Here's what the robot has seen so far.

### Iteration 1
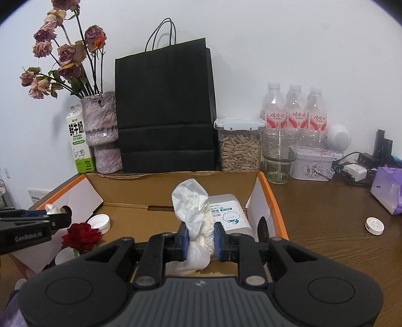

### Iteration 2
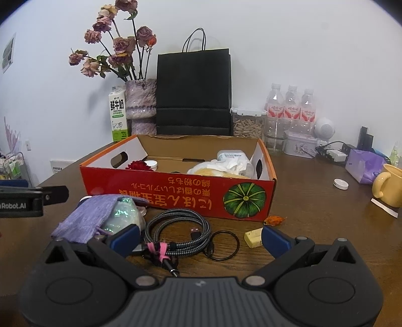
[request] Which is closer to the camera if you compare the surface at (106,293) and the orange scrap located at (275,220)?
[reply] The surface at (106,293).
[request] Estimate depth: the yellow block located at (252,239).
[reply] 22.1 centimetres.
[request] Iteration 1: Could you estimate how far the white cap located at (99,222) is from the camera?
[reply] 26.8 centimetres.
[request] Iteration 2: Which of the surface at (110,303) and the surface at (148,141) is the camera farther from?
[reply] The surface at (148,141).
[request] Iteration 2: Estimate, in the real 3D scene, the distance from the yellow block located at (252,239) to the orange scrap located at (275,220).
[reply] 5.8 centimetres.
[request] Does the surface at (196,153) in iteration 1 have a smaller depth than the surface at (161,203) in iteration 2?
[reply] No.
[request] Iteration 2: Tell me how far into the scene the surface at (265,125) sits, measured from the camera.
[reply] 55.3 centimetres.
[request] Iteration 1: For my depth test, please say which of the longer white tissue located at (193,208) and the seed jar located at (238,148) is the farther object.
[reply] The seed jar.
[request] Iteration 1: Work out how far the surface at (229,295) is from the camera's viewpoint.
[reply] 5.0 centimetres.
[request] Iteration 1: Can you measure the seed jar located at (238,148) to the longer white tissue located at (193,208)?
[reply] 31.7 centimetres.
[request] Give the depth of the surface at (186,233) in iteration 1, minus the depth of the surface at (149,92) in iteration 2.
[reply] -47.8 centimetres.
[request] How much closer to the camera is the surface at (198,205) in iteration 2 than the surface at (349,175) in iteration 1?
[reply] 9.7 centimetres.
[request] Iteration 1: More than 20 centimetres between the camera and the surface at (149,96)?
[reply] Yes.
